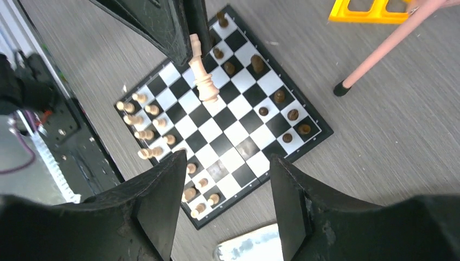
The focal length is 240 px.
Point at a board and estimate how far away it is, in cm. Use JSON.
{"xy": [229, 137], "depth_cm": 39.9}
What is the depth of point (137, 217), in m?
0.073
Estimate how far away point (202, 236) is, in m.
0.424
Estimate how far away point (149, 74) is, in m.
0.431
